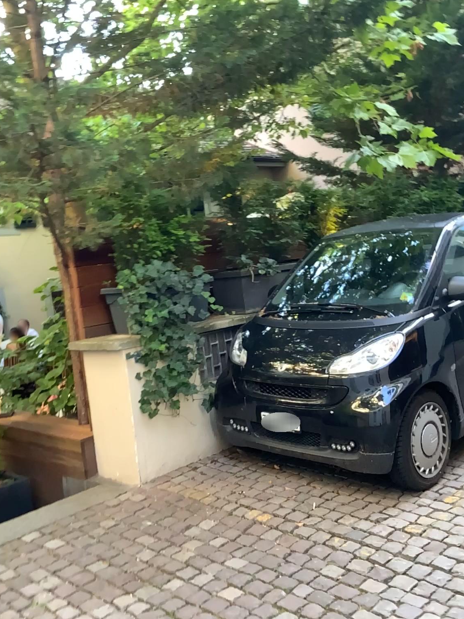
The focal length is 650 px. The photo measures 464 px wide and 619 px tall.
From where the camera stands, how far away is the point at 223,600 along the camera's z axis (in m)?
2.79

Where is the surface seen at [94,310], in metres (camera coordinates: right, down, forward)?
(-0.99, 0.00, 4.69)

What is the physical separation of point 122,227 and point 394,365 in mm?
1989

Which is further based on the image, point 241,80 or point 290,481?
point 241,80

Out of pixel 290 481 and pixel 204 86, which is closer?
pixel 290 481

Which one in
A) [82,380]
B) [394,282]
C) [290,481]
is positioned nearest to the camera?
[290,481]

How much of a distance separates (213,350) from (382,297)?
1302 millimetres

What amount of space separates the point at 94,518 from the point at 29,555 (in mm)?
458

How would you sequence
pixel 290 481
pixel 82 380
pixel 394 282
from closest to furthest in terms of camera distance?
pixel 290 481 → pixel 394 282 → pixel 82 380

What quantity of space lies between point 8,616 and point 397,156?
3.59m

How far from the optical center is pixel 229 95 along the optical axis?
4322 mm

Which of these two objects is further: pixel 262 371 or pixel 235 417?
pixel 235 417

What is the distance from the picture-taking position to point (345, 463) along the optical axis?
3.69 metres

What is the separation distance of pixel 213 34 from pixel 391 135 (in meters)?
1.46

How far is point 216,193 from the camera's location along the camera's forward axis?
4.76 meters

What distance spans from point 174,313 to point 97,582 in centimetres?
183

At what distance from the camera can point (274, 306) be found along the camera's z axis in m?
4.64

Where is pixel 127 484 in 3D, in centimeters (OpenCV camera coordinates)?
(-67, 112, 424)

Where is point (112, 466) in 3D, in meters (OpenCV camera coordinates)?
(-0.79, 1.04, 4.37)

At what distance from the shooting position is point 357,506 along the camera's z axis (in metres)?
3.57

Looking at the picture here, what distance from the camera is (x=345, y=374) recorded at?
361 cm

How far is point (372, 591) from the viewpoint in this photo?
2.76 metres

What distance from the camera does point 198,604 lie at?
2780 millimetres
